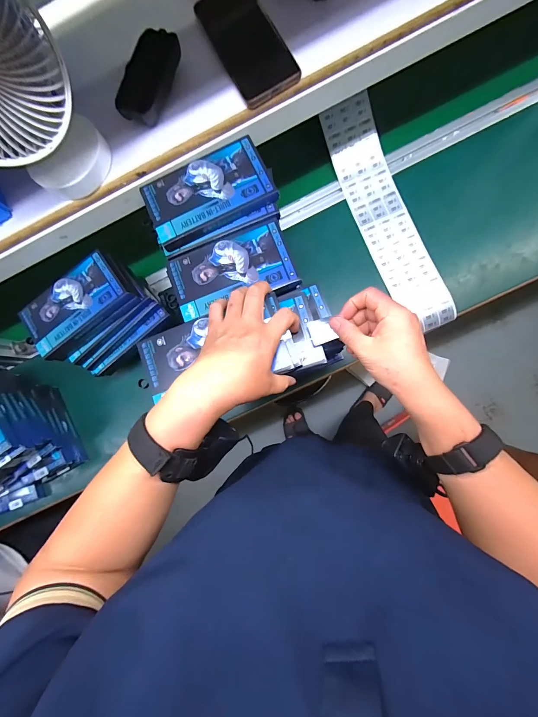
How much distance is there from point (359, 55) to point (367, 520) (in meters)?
0.511

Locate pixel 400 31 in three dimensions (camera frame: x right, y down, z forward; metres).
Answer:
(0.158, -0.394, 0.356)

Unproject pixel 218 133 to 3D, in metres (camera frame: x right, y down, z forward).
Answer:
(-0.065, -0.289, 0.379)

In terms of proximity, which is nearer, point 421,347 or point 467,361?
point 421,347

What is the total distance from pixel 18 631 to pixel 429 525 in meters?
0.288

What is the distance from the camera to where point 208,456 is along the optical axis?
0.309 meters

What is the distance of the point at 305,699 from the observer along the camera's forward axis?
0.142 m

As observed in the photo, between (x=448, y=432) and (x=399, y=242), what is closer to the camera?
(x=448, y=432)

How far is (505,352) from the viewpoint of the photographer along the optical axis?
3.868 ft

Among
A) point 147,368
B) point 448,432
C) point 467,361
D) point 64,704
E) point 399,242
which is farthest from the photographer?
point 467,361

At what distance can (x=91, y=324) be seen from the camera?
0.455 metres

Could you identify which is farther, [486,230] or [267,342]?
[486,230]

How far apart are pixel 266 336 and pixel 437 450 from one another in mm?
200

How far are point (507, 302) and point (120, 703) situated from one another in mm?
1483

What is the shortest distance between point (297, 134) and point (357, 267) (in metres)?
0.273

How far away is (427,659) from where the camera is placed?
5.80 inches

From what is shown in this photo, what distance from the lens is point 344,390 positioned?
1.125 m

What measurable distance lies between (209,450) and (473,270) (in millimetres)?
569

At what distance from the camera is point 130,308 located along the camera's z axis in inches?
18.52

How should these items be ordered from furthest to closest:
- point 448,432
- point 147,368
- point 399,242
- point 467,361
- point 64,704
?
point 467,361 > point 399,242 > point 147,368 > point 448,432 > point 64,704

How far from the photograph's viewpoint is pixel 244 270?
1.290 ft

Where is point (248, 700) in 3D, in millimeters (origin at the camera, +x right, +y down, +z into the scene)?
(-10, 167, 144)

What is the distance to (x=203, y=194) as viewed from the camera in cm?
38.7
